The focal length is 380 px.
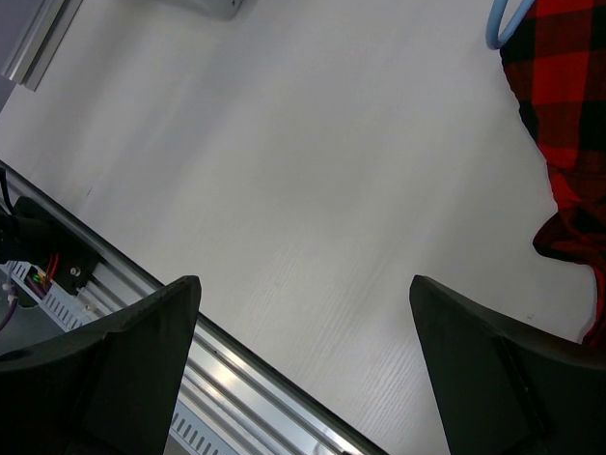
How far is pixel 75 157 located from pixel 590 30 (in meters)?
0.652

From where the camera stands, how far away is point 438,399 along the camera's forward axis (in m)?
0.119

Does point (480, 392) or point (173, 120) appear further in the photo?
point (173, 120)

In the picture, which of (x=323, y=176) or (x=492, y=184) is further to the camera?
(x=323, y=176)

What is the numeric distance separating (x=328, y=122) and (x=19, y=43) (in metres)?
0.558

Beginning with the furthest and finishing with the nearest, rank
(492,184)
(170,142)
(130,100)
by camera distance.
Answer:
(130,100) > (170,142) > (492,184)

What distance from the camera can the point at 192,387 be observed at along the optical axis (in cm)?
45.2

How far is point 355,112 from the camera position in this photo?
17.50 inches

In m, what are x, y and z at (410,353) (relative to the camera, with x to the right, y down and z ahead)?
(0.109, 0.127, 0.380)

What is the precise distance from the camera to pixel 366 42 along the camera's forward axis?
17.95 inches

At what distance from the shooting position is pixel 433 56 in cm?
42.5

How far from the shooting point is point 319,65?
47.2cm

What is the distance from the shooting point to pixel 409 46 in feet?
1.432

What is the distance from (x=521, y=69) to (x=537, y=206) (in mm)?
129

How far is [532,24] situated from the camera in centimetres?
31.6

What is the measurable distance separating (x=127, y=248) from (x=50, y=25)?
1.393 ft

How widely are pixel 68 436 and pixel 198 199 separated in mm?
445

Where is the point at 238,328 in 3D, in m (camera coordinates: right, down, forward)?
(-0.076, 0.120, 0.446)

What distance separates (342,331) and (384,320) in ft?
0.156

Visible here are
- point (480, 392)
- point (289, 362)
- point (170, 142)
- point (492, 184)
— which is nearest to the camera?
point (480, 392)

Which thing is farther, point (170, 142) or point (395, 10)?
point (170, 142)

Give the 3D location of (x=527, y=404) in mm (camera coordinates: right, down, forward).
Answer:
(42, 33, 70)

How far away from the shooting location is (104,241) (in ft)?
1.780
